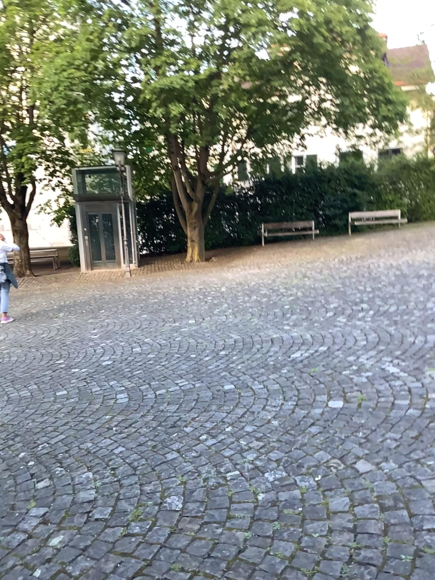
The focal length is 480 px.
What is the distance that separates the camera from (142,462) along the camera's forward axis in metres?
2.71

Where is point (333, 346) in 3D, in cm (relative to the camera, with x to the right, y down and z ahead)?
(105, 57, 432)

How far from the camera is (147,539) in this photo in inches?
81.1

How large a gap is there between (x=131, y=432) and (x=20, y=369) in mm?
2159

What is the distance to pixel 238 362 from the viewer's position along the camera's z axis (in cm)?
420

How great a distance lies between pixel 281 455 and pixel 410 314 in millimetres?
2920

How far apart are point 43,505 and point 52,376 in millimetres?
2138

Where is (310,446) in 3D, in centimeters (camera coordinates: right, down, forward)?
(52, 90, 265)

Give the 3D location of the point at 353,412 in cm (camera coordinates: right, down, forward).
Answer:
(85, 80, 299)

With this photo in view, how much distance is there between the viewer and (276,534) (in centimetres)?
200

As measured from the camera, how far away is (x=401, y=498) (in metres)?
2.13

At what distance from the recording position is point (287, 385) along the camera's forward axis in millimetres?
3566

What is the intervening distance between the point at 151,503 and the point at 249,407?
1105mm

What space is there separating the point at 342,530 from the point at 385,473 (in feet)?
1.50

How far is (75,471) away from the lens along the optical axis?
2.69 meters

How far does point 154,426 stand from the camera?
10.3 ft

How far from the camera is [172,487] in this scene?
2.43 metres
